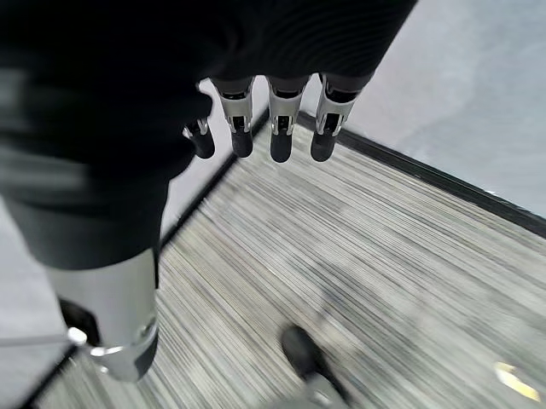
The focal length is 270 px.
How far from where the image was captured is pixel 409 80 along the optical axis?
436 millimetres

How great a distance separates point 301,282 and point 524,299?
0.411 metres

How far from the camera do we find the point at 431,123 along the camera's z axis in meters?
0.476

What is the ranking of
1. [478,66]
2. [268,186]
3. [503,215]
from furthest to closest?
[268,186], [503,215], [478,66]

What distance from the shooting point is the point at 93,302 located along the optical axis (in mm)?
69

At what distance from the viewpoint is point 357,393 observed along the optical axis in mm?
532

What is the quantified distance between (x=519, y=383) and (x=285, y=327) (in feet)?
1.389

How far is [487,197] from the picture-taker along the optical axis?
0.533 meters

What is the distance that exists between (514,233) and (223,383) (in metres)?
0.682

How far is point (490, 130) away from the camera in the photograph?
16.31 inches

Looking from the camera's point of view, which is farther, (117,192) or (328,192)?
(328,192)

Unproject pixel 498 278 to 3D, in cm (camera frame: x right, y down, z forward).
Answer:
(45.0, 11.7, 51.0)

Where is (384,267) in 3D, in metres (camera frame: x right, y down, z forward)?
(0.268, 0.111, 0.584)

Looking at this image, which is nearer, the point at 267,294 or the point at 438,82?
the point at 438,82

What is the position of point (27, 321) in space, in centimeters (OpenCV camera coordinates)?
(-51.3, 23.2, 59.3)

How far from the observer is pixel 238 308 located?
669 mm

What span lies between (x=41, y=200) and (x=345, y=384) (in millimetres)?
632

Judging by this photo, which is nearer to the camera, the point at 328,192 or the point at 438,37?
the point at 438,37

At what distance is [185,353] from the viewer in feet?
2.217

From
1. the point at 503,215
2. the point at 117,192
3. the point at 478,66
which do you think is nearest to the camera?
the point at 117,192

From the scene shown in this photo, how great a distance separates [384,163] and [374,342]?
400mm

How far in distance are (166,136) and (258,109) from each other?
723 millimetres

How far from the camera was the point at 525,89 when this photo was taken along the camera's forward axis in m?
0.334
